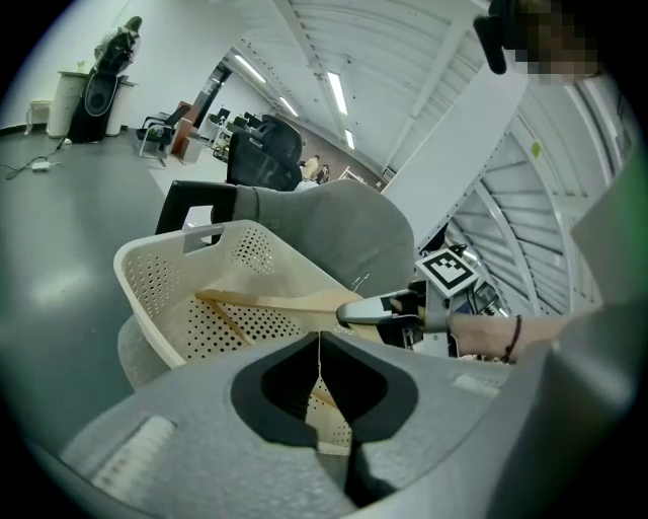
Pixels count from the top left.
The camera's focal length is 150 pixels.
pixel (x=428, y=192)/pixel (x=417, y=321) closer to camera: pixel (x=417, y=321)
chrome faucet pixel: no chrome faucet in this image
